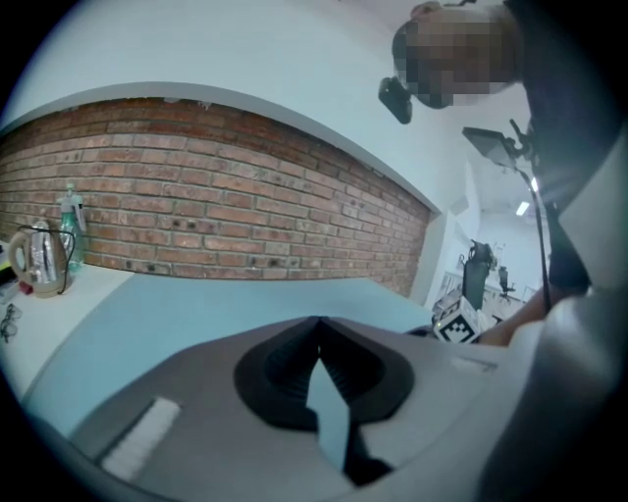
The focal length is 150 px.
Operator: How far away does the surface at [350, 305] sit from the point where this was shot?
Robot: Around 56.5 cm.
Operator: Any idea how far the surface at [195, 277] is from the surface at [310, 113]?
Robot: Around 74.8 cm.
Operator: Range to the surface at [374, 284]?
Robot: Around 84.3 cm.
